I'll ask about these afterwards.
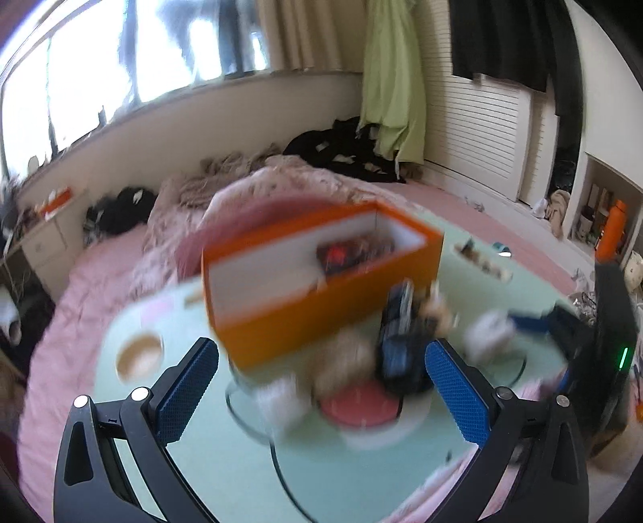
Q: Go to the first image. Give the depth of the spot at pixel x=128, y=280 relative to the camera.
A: 0.606m
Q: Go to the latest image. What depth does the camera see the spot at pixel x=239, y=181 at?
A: 0.610m
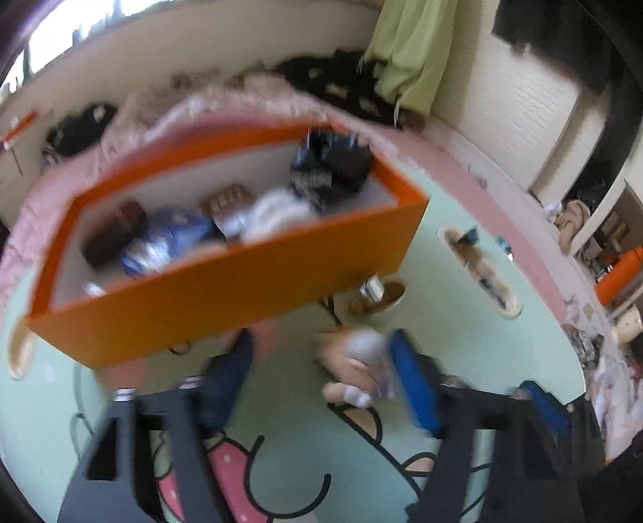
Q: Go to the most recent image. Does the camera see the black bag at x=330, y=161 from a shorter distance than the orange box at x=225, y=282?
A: No
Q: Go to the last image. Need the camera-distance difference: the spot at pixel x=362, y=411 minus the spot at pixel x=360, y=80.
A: -0.779m
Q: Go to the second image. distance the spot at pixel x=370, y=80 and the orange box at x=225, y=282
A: 1.198m
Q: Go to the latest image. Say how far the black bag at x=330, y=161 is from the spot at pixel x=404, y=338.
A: 0.119m
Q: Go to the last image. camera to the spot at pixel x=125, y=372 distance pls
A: 0.118m
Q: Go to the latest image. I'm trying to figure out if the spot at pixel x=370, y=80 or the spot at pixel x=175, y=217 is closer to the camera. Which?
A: The spot at pixel x=175, y=217
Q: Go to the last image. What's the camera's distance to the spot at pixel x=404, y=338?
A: 0.099m
